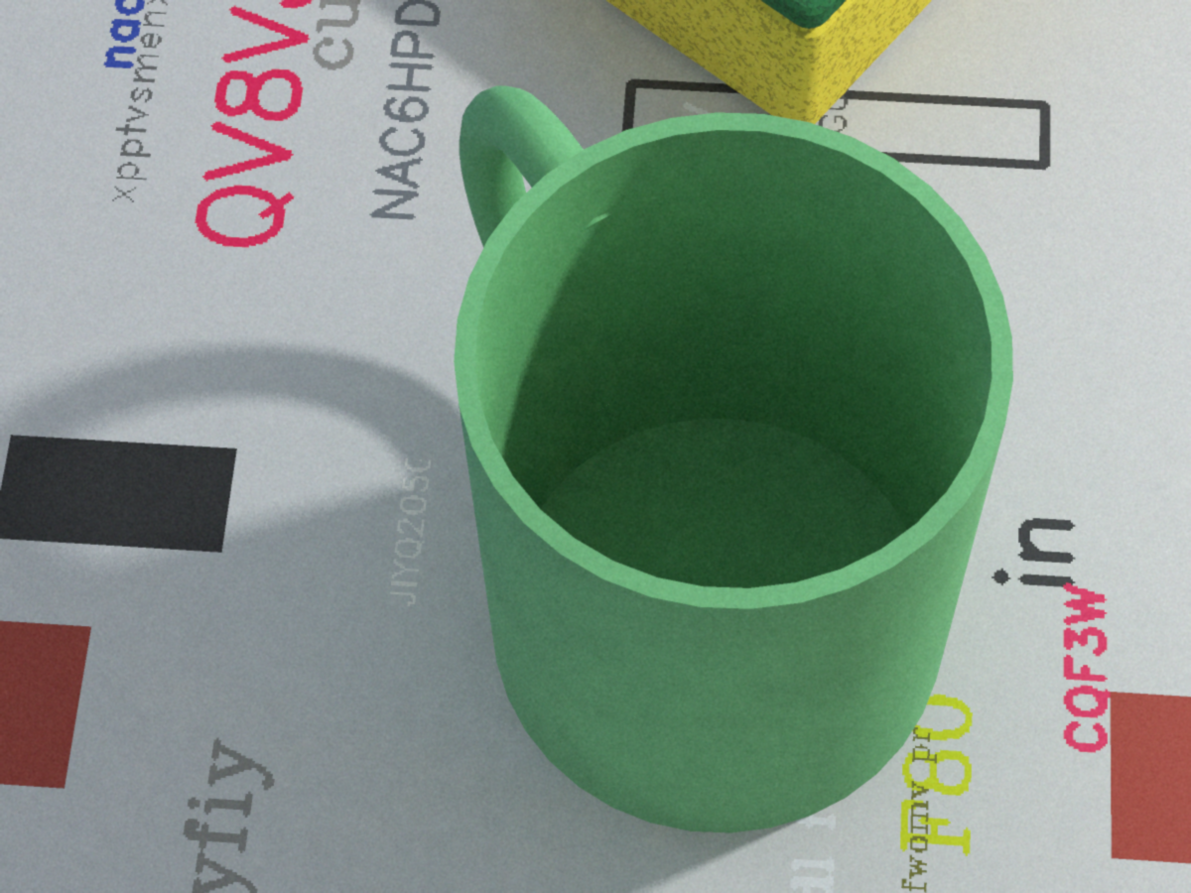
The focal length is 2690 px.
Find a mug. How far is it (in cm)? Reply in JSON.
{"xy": [721, 444], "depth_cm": 48.1}
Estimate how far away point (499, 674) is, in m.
0.47
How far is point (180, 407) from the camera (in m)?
0.49
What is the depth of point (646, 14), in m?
0.52
